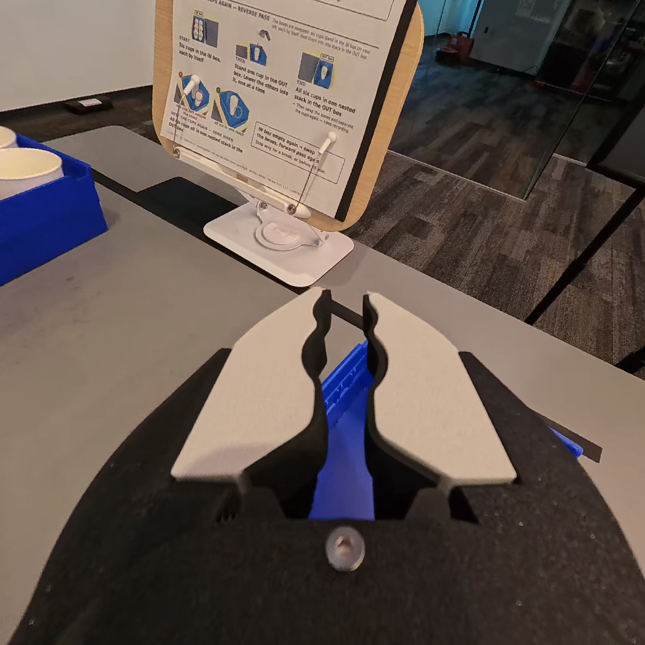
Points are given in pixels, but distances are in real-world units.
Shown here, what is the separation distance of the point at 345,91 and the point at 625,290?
7.206 feet

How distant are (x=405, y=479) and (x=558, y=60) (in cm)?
650.4

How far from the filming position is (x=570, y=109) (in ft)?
6.15

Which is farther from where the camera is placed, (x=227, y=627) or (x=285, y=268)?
(x=285, y=268)

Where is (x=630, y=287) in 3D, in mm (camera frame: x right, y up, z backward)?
(1784, 200, -1741)

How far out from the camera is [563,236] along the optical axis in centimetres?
204.8

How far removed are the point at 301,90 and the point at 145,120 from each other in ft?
9.42

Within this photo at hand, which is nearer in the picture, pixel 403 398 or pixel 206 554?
pixel 206 554

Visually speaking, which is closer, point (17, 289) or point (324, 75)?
point (324, 75)

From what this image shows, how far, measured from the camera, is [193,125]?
43.7cm

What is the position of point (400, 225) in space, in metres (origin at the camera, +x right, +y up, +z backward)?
(0.490, 0.593, -1.956)

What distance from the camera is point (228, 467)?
2.56 inches

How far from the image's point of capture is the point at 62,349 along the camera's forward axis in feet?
1.34

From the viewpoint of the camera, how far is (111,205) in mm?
596

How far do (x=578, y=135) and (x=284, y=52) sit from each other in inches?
179.96

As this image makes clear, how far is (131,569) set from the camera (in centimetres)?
4.9

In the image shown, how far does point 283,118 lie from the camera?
37.7 centimetres
